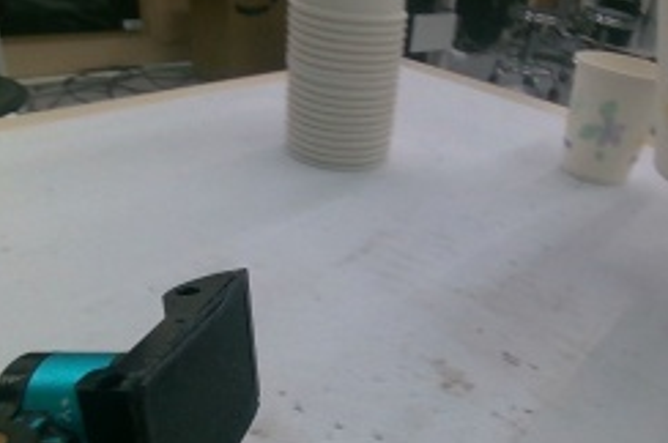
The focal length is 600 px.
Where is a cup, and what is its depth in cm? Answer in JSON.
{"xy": [614, 83], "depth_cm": 39.6}
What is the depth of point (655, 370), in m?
0.260
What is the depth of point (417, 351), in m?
0.246
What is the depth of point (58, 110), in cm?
40.2
